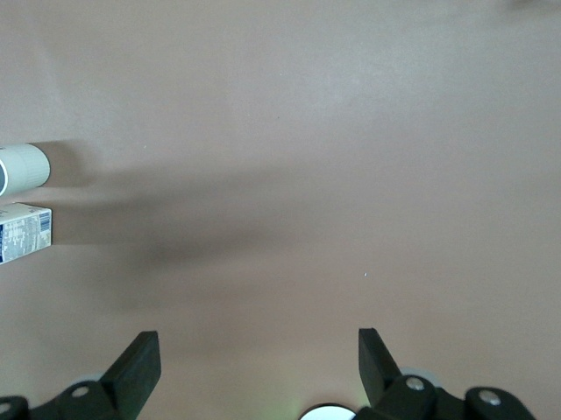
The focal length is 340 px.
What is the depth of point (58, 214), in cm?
60.6
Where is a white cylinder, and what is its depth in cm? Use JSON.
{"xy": [21, 171], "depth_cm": 51.7}
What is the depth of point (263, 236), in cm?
59.3
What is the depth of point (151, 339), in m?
0.14
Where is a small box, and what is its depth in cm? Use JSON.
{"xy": [27, 234], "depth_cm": 55.2}
